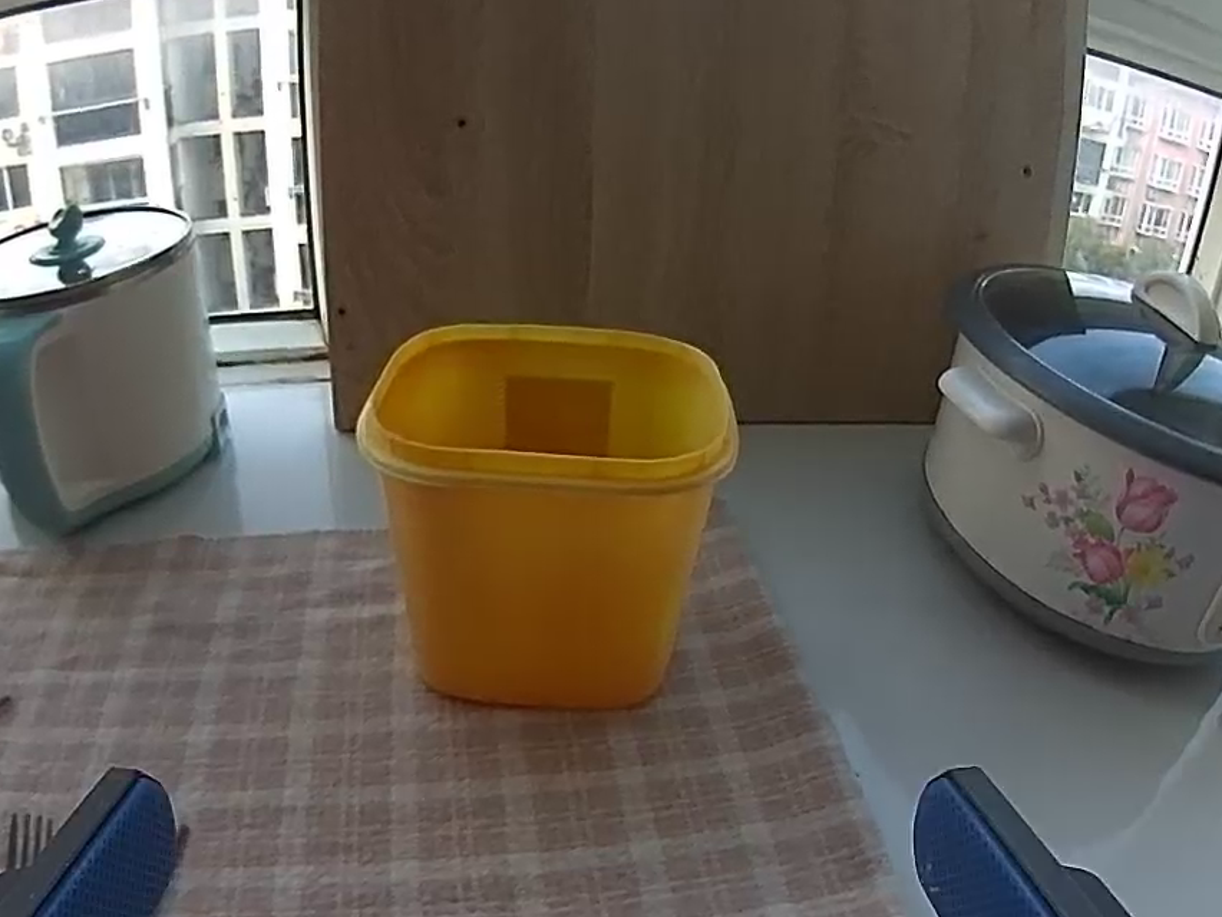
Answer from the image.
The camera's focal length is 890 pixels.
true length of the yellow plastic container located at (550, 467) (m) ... 0.172
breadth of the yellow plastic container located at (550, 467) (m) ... 0.121
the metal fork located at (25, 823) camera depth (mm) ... 327
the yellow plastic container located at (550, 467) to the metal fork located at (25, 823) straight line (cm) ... 27.9
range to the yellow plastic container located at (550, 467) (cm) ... 31.0
